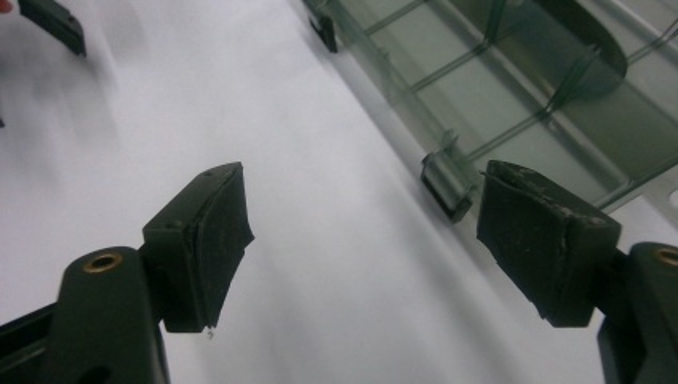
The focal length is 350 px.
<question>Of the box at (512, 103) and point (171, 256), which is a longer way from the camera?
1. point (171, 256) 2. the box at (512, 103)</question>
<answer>2</answer>
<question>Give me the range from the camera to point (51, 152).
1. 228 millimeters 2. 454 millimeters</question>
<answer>1</answer>
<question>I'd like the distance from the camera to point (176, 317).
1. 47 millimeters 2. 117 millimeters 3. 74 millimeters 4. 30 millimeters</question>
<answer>3</answer>
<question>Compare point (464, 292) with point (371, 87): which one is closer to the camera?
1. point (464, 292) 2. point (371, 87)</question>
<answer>1</answer>
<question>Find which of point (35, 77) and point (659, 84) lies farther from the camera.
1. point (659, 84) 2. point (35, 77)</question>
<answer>2</answer>
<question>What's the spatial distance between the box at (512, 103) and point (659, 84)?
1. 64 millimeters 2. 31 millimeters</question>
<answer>1</answer>
